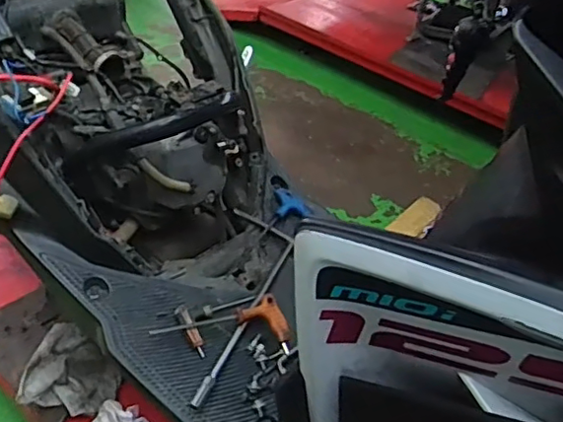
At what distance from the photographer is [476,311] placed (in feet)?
1.111

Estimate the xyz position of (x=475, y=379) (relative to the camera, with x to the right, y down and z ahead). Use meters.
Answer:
(0.126, 0.109, 0.396)

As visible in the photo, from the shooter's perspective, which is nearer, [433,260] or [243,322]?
[433,260]

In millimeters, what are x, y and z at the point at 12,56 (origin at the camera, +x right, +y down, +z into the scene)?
(-311, -179, 683)

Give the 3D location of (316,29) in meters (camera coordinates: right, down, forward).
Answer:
(0.136, -0.698, 2.313)

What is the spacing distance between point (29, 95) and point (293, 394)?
426 mm

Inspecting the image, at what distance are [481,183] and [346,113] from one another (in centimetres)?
147.5

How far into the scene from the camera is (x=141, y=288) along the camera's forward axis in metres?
0.757

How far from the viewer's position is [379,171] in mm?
1694

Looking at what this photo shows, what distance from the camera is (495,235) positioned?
0.425 metres

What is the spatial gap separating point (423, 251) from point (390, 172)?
4.427 ft

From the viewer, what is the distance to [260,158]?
2.971 ft

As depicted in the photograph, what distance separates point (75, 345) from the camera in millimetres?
929

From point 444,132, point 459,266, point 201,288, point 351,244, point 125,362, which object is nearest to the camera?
point 459,266

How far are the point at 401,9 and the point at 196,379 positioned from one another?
205.3 centimetres

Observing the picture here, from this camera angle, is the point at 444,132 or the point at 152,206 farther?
the point at 444,132

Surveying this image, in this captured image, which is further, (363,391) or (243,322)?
(243,322)

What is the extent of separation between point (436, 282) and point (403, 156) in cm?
159.6

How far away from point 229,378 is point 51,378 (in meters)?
0.320

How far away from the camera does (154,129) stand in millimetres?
732

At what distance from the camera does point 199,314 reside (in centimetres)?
74.5

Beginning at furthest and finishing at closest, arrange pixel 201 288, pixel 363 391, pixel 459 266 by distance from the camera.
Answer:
pixel 201 288 → pixel 363 391 → pixel 459 266

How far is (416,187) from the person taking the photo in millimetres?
1740
